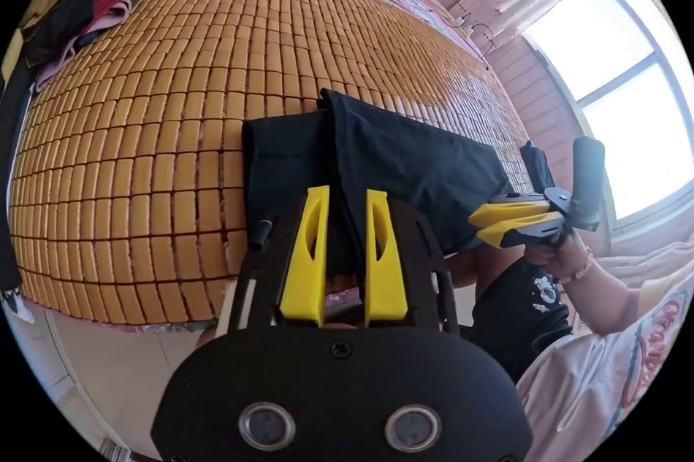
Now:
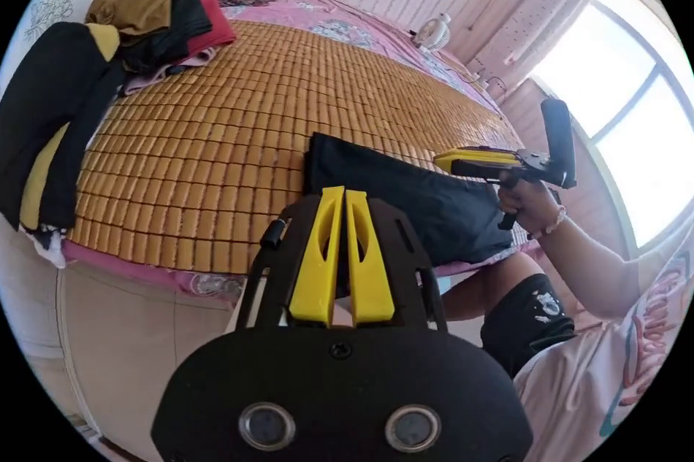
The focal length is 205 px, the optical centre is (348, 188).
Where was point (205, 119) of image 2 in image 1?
[109, 95]
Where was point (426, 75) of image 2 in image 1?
[407, 13]
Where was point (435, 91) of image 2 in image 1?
[418, 32]
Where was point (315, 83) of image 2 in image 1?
[263, 18]
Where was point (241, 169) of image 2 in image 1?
[152, 163]
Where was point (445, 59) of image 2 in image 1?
[426, 0]
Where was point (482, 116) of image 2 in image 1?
[469, 64]
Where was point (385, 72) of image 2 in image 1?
[359, 6]
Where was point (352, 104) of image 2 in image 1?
[316, 42]
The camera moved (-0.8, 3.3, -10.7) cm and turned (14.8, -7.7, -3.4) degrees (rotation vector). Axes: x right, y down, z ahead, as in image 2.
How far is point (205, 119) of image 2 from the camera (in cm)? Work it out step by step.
Same point in image 1: (109, 95)
Lens distortion: too large to triangulate
Depth by eye ≈ 28.5 cm
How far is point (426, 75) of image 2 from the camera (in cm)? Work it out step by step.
Same point in image 1: (407, 13)
Lens distortion: too large to triangulate
Depth by eye ≈ 82.4 cm
